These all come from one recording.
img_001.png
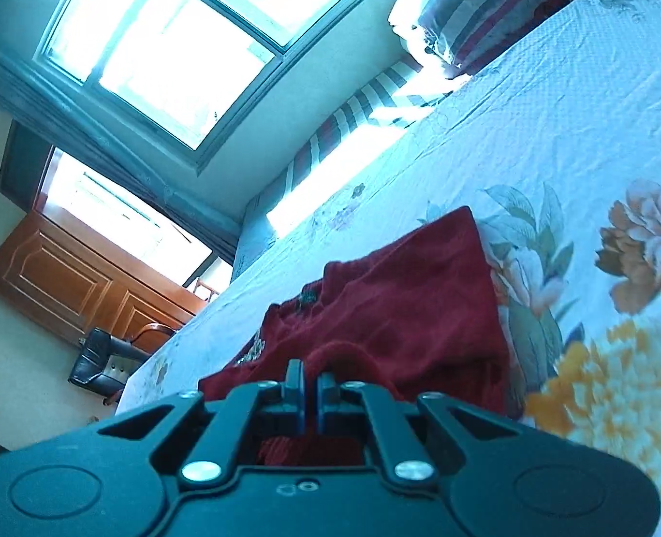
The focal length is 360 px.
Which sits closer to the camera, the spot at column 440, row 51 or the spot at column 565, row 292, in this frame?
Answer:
The spot at column 565, row 292
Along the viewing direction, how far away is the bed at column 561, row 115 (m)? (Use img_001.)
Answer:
0.29 m
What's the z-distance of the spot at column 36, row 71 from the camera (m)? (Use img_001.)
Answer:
1.42 m
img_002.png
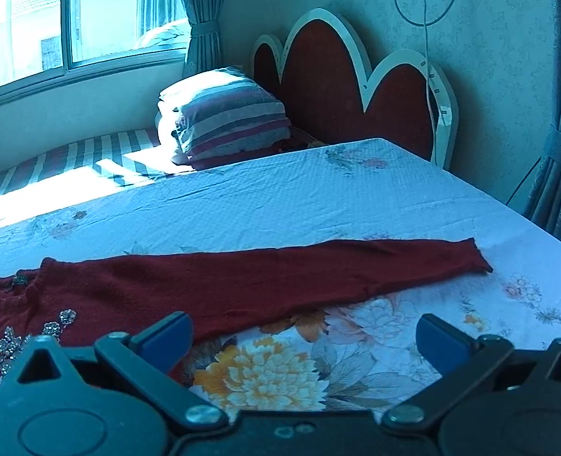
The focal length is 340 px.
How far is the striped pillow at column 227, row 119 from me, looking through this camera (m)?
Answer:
1.33 m
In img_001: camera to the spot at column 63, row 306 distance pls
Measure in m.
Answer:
2.02 m
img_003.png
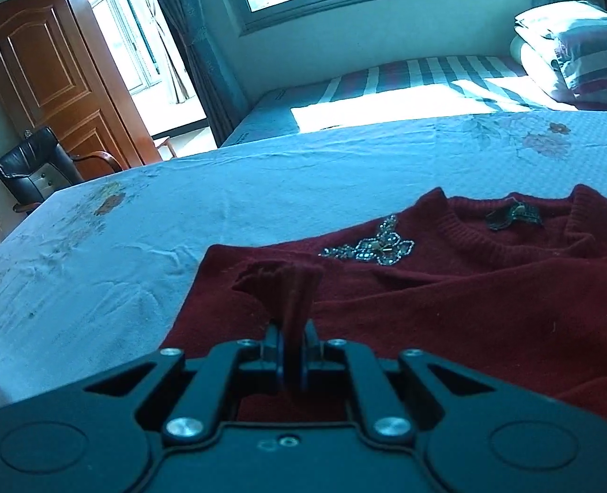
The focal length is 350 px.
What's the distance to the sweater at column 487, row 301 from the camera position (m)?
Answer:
0.16 m
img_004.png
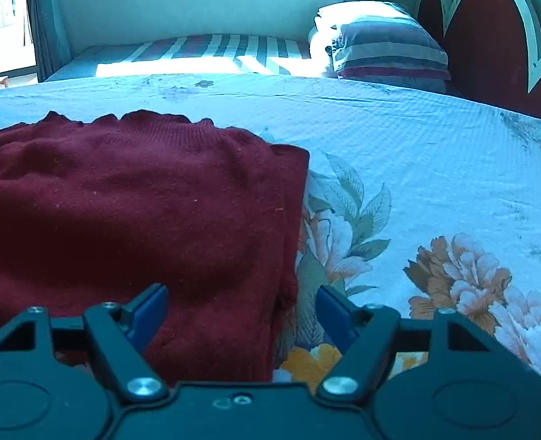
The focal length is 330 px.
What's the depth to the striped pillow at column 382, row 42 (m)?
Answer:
1.05 m
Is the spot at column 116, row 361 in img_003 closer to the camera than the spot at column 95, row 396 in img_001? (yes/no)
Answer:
Yes
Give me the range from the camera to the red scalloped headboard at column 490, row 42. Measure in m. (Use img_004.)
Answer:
0.95 m
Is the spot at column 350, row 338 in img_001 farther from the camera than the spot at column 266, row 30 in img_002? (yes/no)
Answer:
No
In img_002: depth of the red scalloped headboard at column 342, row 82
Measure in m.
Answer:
1.28 m
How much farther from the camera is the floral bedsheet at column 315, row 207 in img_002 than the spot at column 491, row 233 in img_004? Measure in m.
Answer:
0.30 m
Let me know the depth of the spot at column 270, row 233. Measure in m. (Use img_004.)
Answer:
0.21 m
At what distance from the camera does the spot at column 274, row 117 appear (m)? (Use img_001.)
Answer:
1.86 m
